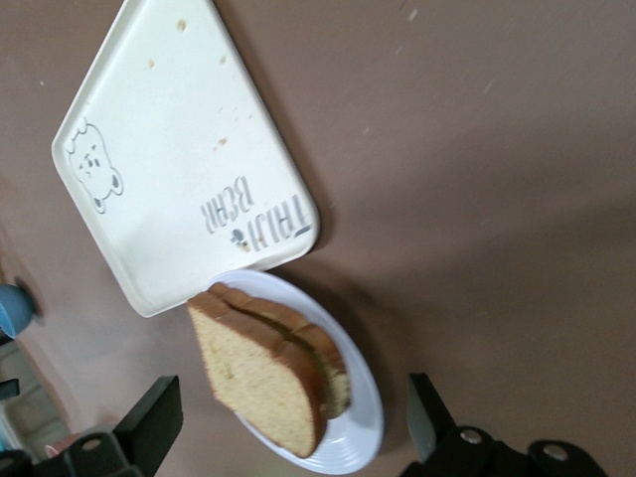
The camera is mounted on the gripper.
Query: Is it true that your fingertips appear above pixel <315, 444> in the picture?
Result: yes
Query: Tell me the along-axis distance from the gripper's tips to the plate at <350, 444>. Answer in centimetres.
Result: 16.0
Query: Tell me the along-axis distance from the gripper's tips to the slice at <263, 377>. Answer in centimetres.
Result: 13.5
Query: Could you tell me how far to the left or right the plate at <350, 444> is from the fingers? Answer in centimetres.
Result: right by 3.9
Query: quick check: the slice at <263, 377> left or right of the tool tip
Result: left
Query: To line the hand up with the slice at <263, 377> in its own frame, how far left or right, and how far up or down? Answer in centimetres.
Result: left by 3.3 / down by 6.5
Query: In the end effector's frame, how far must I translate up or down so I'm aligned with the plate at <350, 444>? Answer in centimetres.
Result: down by 14.1
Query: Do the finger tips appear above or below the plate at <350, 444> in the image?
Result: above
